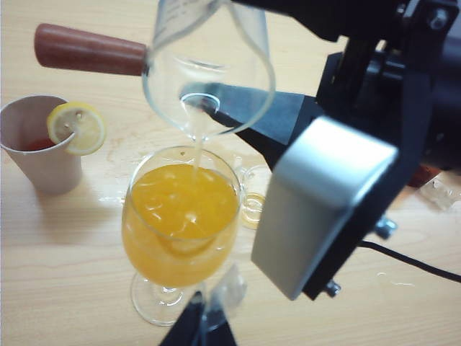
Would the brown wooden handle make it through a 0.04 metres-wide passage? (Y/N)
Y

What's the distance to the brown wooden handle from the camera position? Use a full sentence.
The distance between the lens and the brown wooden handle is 0.14 metres.

